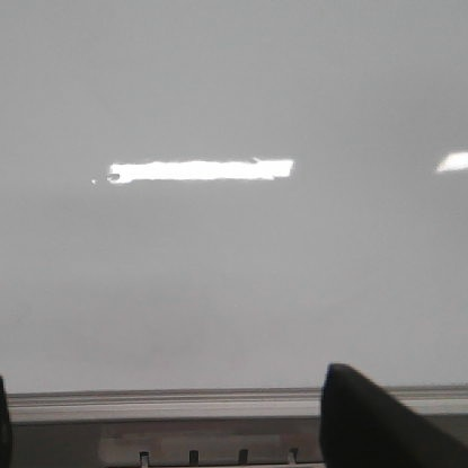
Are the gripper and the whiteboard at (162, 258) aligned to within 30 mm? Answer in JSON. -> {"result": false}
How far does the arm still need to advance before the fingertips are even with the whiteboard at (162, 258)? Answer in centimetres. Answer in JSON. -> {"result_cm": 20.8}
